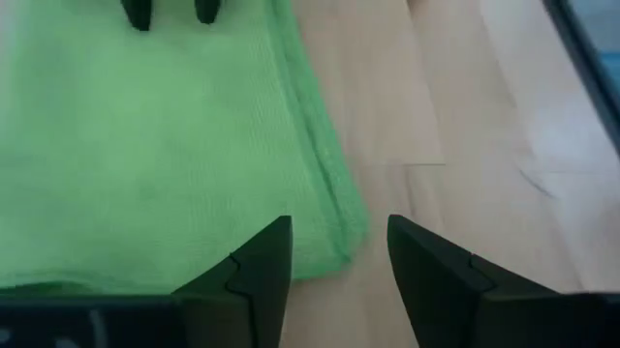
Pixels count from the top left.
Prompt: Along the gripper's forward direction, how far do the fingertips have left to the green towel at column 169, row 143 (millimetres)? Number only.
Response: 47

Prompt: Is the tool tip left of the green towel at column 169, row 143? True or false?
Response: false

